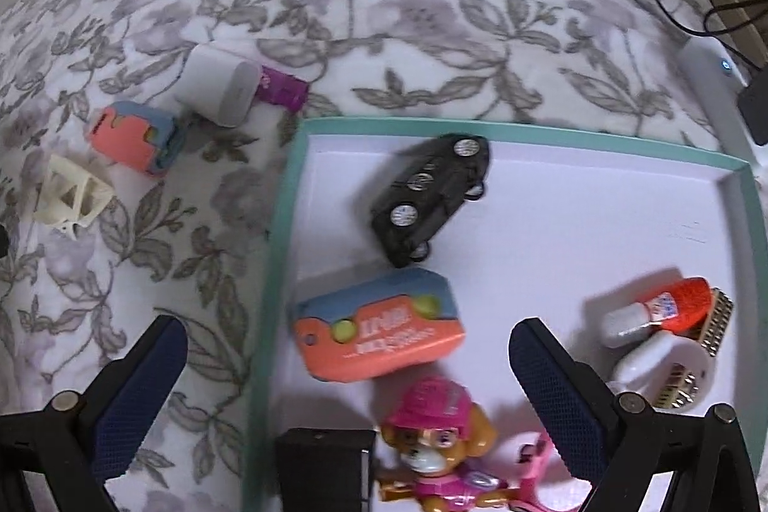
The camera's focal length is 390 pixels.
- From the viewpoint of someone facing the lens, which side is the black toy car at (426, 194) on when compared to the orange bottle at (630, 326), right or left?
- right
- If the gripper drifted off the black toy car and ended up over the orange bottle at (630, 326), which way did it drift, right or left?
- right
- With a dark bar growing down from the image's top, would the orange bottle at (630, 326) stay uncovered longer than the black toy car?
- yes
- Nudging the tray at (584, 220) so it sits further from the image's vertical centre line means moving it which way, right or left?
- right
